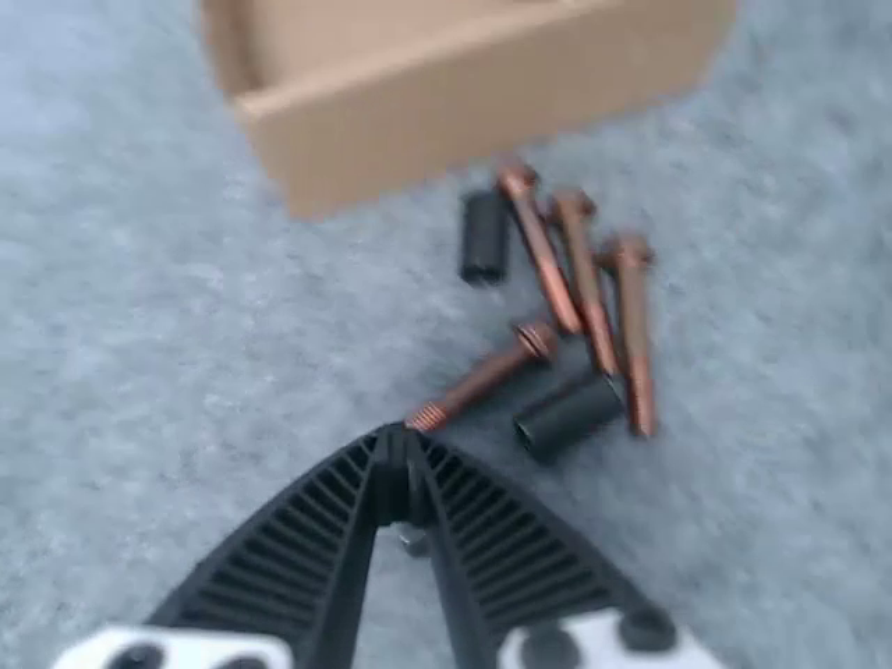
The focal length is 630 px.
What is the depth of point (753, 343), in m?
0.228
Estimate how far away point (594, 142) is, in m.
0.269
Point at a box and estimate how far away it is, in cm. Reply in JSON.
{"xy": [360, 98], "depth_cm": 21.5}
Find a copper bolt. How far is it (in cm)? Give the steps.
Location: (519, 180)
Opposite edges: (511, 165), (580, 331)
Apparent size = √((580 - 511)² + (331 - 165)²) = 180 px
Real size ≈ 7.3 cm
Depth = focal length · real size / apparent size = 630 · 7.3 / 180 = 25.6 cm
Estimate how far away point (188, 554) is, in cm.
21.7
